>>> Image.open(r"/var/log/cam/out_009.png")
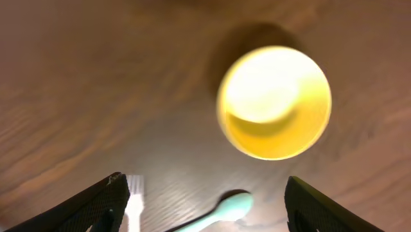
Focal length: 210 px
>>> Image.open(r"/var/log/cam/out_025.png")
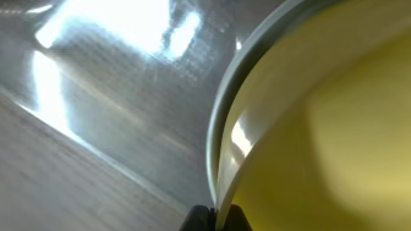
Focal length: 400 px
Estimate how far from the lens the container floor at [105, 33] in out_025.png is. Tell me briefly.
Looks like 17.5 cm.
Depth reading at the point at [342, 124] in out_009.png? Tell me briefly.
It's roughly 26.9 cm from the lens.
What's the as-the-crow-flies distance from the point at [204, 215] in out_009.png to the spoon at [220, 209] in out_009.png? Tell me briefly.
Just about 2.5 cm.
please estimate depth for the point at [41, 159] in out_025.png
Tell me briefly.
Looks like 20.5 cm.
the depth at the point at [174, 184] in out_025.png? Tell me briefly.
That's 20.0 cm.
